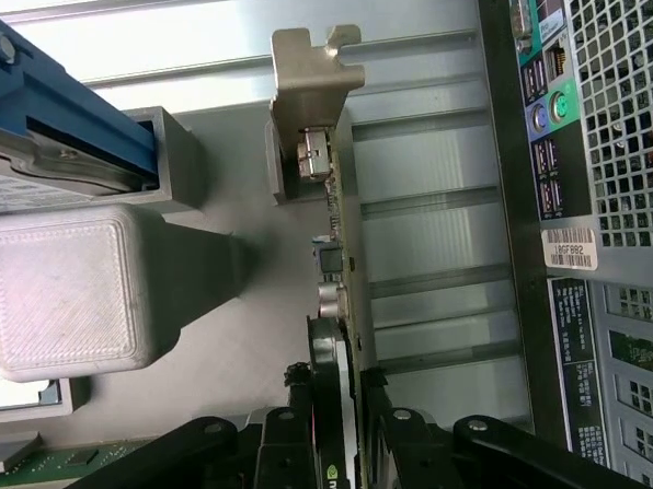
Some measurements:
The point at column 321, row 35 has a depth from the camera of 22 cm.
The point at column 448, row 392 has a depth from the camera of 22 cm.
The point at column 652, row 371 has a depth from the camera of 17 cm.
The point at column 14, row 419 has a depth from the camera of 19 cm.
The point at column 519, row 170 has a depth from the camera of 20 cm.
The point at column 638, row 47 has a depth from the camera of 13 cm.
